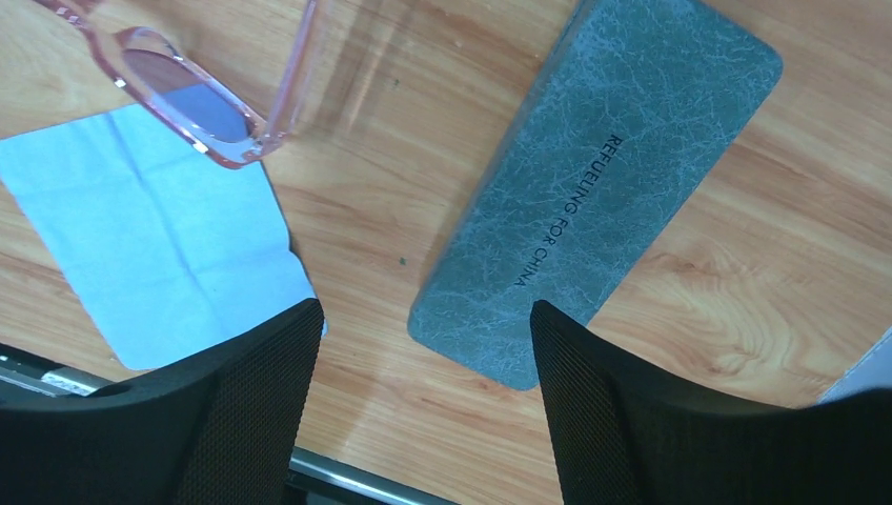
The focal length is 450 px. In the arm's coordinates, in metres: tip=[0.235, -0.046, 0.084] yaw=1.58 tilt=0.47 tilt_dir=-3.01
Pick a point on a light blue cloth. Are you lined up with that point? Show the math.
Light blue cloth: pixel (159, 225)
Going straight down, the gripper lands at: (434, 256)
Gap right in the picture: about -0.141 m
Gap up in the picture: about -0.001 m
Picture right, in the arm's axes = (cos(yaw), sin(yaw)) = (cos(1.58), sin(1.58)) = (-0.009, 1.000)
Picture up, in the arm's axes = (-sin(yaw), cos(yaw)) = (-1.000, -0.009)
Move = gap right * picture right + gap up * picture up = -0.141 * (-0.009, 1.000) + (-0.001) * (-1.000, -0.009) = (0.002, -0.141) m
New position = tip + move = (0.235, -0.046) + (0.002, -0.141) = (0.237, -0.187) m
Distance to move = sqrt(0.002^2 + (-0.141)^2) = 0.141 m
Lined up (within 0.02 m)? 0.141 >= 0.02, so no
